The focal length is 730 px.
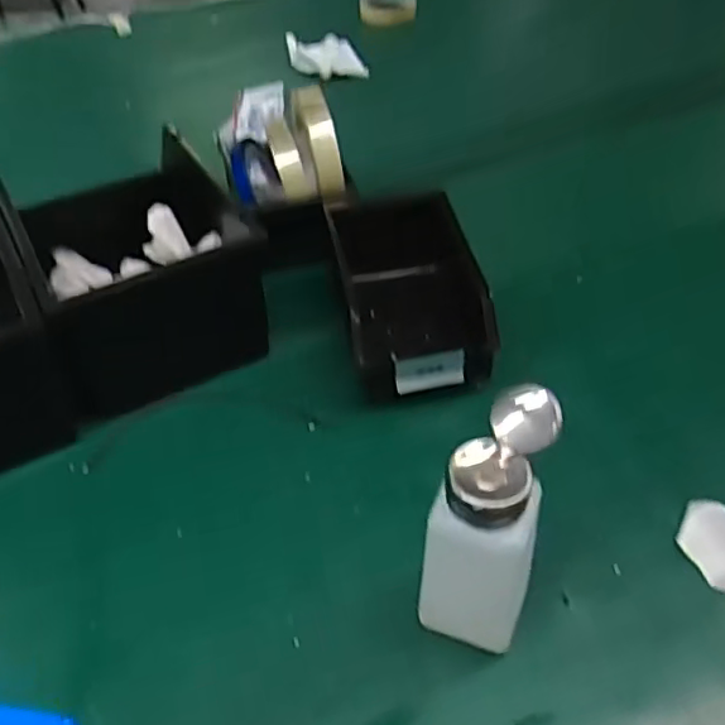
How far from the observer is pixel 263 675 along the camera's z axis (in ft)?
1.34

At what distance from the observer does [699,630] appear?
1.328ft

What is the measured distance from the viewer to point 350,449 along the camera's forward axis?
0.50m

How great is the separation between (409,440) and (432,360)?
0.06 m

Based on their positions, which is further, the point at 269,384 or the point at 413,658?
the point at 269,384

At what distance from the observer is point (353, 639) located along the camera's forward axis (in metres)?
0.41

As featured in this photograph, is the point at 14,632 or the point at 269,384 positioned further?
the point at 269,384

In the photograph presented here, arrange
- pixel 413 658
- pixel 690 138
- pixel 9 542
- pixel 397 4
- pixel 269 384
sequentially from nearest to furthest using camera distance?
pixel 413 658 < pixel 9 542 < pixel 269 384 < pixel 690 138 < pixel 397 4

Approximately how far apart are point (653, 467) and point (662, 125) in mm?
459

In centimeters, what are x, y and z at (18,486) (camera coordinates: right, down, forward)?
(-23.5, 8.5, 49.6)

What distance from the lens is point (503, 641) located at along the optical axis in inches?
15.79

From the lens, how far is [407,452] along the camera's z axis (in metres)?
0.49

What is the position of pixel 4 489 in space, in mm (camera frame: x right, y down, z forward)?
(-243, 86, 495)

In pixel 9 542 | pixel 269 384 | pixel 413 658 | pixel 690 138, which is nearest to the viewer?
pixel 413 658

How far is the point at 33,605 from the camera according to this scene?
0.44 meters

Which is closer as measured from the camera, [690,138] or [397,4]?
[690,138]

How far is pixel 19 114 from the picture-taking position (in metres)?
0.97

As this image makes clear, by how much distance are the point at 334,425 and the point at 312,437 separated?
1.8 cm

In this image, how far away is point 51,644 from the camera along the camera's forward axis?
422 mm

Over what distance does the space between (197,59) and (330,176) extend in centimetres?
53.1

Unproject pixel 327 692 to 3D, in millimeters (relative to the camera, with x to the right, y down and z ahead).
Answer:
(-19, 179, 396)

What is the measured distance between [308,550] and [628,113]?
0.63 meters

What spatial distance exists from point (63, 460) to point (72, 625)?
4.86 inches
